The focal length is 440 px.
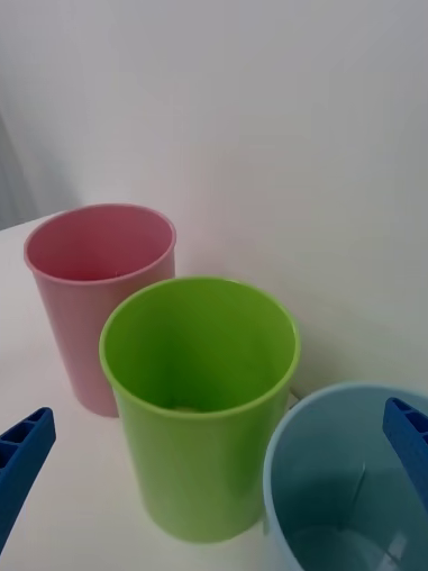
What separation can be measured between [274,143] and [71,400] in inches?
16.33

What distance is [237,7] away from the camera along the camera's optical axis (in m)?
0.44

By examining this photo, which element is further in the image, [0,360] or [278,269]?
[0,360]

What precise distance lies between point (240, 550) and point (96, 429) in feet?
0.74

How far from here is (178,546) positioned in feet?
1.45

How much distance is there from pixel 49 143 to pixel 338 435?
3.122ft

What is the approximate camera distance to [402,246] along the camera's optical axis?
0.39 meters

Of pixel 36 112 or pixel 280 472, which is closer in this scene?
pixel 280 472

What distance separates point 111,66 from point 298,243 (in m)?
0.42

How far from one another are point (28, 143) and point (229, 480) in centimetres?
109.5

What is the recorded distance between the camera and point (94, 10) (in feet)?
2.15

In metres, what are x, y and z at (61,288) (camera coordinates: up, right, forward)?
(-0.003, -0.149, 0.431)

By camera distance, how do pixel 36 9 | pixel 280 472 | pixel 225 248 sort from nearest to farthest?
1. pixel 280 472
2. pixel 225 248
3. pixel 36 9

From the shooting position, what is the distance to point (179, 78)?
0.56 meters

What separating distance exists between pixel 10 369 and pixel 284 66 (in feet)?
1.75

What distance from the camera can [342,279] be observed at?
464 millimetres

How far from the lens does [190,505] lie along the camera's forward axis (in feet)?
1.29

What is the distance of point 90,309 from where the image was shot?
0.44m

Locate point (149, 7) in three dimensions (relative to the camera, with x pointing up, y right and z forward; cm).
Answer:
(34.7, -8.0, 55.0)

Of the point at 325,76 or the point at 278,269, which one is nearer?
the point at 325,76

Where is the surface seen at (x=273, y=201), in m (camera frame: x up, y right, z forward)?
(0.095, 0.068, 0.503)

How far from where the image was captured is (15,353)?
658 mm

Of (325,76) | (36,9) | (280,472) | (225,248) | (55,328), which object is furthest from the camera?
(36,9)
